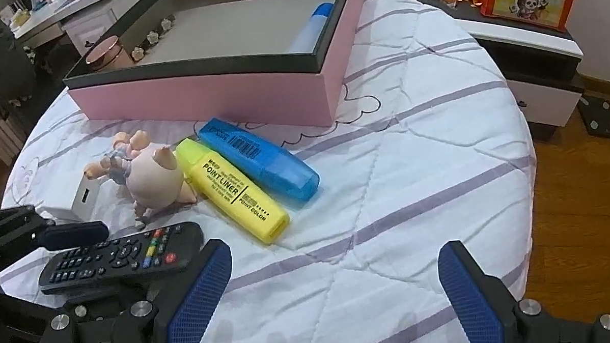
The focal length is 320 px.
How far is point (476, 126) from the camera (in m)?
0.20
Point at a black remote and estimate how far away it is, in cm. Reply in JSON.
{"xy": [161, 251], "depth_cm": 15.7}
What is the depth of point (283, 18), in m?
0.31
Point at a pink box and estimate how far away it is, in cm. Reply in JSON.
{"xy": [226, 8], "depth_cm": 35.4}
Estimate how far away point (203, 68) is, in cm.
19.3
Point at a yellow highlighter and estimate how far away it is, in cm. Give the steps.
Position in the image: (210, 173)
Endpoints: (215, 205), (242, 173)
Size in pixels = sqrt((242 - 215)**2 + (205 - 173)**2) = 42 px
Actual size ~ 2.5 cm
Distance = focal length * actual size / size in pixels = 320 * 2.5 / 42 = 19.0 cm
